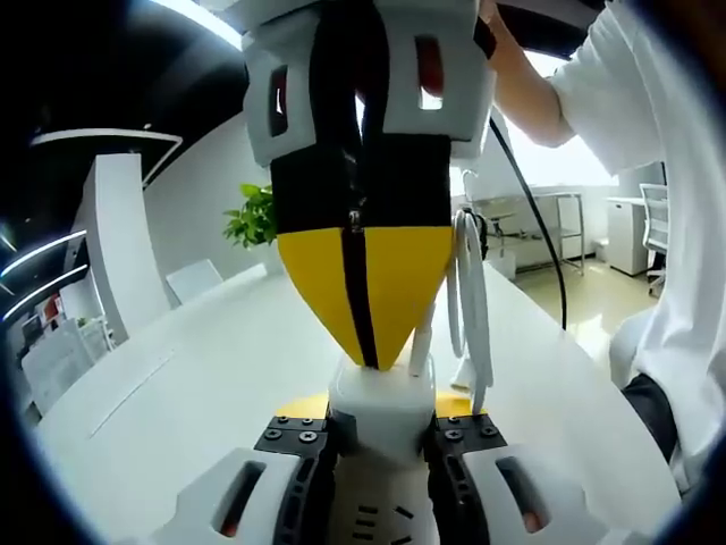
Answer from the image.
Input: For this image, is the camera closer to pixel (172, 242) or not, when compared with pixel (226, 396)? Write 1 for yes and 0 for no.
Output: 0
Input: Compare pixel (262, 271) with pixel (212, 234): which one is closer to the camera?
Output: pixel (262, 271)
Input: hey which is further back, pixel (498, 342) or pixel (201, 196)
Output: pixel (201, 196)
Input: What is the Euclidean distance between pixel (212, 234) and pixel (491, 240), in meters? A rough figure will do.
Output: 3.0 metres
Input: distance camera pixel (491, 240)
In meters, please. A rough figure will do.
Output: 1.9 metres
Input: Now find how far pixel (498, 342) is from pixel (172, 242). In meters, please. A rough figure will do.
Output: 3.5 metres
